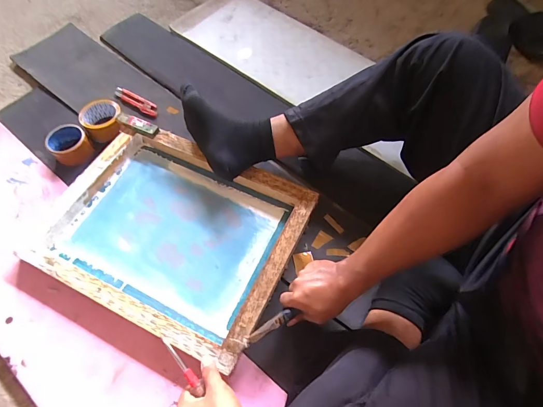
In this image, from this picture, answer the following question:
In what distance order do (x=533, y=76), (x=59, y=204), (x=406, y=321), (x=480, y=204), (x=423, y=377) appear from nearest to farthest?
(x=480, y=204)
(x=423, y=377)
(x=406, y=321)
(x=59, y=204)
(x=533, y=76)

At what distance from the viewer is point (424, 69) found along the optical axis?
0.563 metres

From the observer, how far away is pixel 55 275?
0.581 meters

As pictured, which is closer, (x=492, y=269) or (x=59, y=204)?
(x=492, y=269)

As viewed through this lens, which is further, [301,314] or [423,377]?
[301,314]

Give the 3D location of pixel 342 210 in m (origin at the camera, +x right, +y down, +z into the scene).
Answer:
(0.153, 0.015, 0.698)

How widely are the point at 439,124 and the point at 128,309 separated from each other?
0.647m

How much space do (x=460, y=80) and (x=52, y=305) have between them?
2.692 feet

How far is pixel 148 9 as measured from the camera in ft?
3.271

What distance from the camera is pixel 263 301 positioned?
56.3 cm

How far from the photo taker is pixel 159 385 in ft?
1.745

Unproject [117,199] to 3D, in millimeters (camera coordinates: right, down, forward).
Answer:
(-333, -10, 698)

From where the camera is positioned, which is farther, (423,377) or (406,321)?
(406,321)

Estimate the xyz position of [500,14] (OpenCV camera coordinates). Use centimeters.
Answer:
(66.6, -55.1, 94.4)

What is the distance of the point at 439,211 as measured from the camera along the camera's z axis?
394 millimetres

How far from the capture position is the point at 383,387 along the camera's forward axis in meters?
0.417

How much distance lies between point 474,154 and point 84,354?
2.124ft

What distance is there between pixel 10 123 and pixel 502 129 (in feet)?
3.297

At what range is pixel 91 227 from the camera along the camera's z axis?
26.09 inches

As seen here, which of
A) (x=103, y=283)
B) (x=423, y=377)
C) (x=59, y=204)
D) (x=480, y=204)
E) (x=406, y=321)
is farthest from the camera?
(x=59, y=204)

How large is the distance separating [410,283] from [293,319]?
0.205 metres

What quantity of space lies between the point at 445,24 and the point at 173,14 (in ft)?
2.768

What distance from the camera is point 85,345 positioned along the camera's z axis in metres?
0.547
